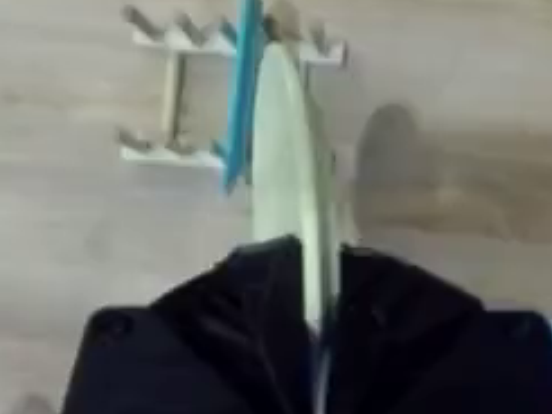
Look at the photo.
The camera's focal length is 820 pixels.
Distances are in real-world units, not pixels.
The vector from the spot at pixel column 52, row 147 to the spot at pixel column 244, row 223 has a length of 0.13 m.
The z-distance from the camera to the spot at pixel column 52, row 147 is 0.52 m.
The estimated distance from the spot at pixel column 359, row 79 to the spot at pixel column 528, row 178 is 0.12 m.
The estimated distance from the spot at pixel column 192, row 228 to the spot at pixel column 210, row 230 is 0.01 m.
The spot at pixel column 192, row 228 appears at a camera distance of 0.50 m.
The distance from the camera to the spot at pixel column 327, row 61 is 0.48 m.
From where the picture was taken, the spot at pixel column 528, row 178 is about 0.48 m away.
